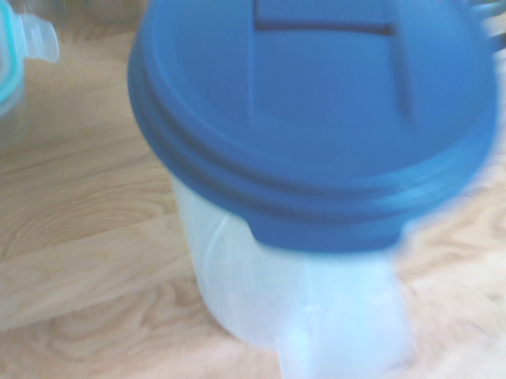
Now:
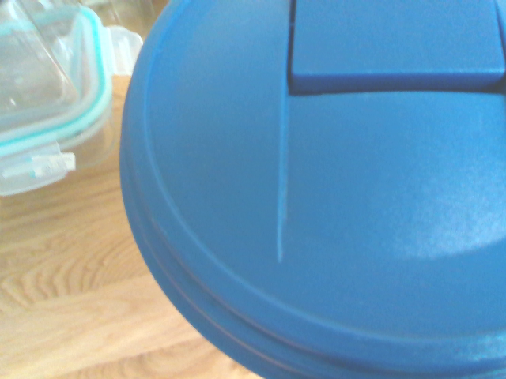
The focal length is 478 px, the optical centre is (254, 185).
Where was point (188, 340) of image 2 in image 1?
[99, 303]
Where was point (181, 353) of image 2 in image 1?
[92, 314]
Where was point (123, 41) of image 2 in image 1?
[35, 28]
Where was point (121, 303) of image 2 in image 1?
[33, 272]
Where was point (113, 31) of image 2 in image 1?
[25, 19]
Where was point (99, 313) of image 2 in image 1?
[11, 282]
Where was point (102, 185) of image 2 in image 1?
[14, 165]
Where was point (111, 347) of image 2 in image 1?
[24, 312]
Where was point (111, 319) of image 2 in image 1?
[23, 287]
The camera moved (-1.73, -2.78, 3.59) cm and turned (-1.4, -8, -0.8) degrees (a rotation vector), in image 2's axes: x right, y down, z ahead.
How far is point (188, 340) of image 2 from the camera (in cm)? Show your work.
Same point in image 1: (99, 303)
Lens distortion: small
Corrected for the turn = (99, 303) rotated by (1.4, 8, 0.8) degrees = (169, 285)
Disparity in y = 285 - 340 = -55 px
Pixels from centre = 285 - 185 = 100 px
Depth = (focal length * move down - pixels from centre * move ahead) / disparity = (478 * (-2.78) - 100 * 3.59) / (-55) = (-1328.84 - 359) / (-55) = -1687.84 / (-55) = 30.7 cm
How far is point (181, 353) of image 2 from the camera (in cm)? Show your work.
Same point in image 1: (92, 314)
Lens distortion: small
Corrected for the turn = (92, 314) rotated by (1.4, 8, 0.8) degrees = (163, 295)
Disparity in y = 295 - 353 = -58 px
Pixels from centre = 295 - 185 = 110 px
Depth = (focal length * move down - pixels from centre * move ahead) / disparity = (478 * (-2.78) - 110 * 3.59) / (-58) = (-1328.84 - 394.9) / (-58) = -1723.74 / (-58) = 29.7 cm
